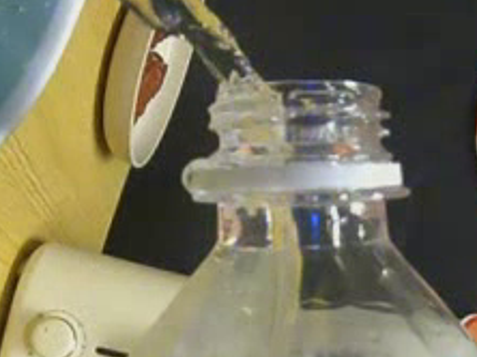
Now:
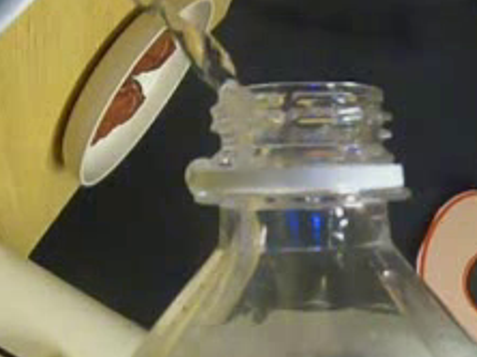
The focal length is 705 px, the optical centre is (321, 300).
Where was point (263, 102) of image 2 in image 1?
moved
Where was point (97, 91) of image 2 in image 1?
[122, 76]
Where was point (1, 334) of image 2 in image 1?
[110, 338]
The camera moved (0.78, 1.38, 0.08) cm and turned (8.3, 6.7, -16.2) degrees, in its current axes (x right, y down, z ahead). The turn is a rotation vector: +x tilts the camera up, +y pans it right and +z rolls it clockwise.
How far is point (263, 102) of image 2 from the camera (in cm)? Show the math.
Match in image 1: it moved, so can't triangulate
Estimated depth ≈ 9.1 cm
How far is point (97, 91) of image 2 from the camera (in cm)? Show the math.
Match in image 1: (122, 76)
Lens distortion: too large to triangulate
Estimated depth ≈ 42.2 cm
